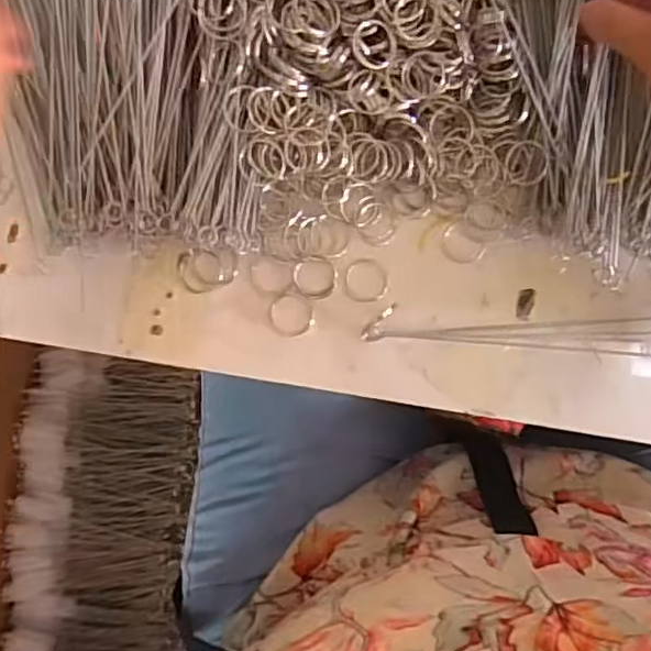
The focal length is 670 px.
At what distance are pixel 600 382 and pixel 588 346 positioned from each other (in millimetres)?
21

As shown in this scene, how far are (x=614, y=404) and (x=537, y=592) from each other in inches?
5.87

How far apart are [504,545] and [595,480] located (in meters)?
0.148

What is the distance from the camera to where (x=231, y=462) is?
1.472 ft

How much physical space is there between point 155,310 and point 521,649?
0.824 ft

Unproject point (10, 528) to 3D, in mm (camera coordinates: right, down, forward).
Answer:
(-392, 252, 881)

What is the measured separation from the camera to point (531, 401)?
1.242 ft

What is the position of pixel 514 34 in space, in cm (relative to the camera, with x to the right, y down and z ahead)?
(10.3, -15.9, 35.0)

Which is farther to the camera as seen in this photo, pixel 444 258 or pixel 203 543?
pixel 203 543

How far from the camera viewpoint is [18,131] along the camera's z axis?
378mm

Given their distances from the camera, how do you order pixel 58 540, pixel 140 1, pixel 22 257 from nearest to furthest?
pixel 140 1 → pixel 22 257 → pixel 58 540

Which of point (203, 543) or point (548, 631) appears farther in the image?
point (203, 543)

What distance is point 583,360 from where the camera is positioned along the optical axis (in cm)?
37.7

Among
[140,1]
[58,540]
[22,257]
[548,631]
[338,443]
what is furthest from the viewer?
[58,540]

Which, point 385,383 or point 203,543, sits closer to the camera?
point 385,383

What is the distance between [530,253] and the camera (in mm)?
380

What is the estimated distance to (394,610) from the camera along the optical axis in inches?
10.13

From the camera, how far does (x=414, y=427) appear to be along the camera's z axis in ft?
1.512

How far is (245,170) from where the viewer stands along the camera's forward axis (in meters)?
0.361

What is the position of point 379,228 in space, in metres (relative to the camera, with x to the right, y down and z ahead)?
(0.032, -0.056, 0.381)

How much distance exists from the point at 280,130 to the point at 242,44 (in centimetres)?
4.8

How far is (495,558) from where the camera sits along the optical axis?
294 mm
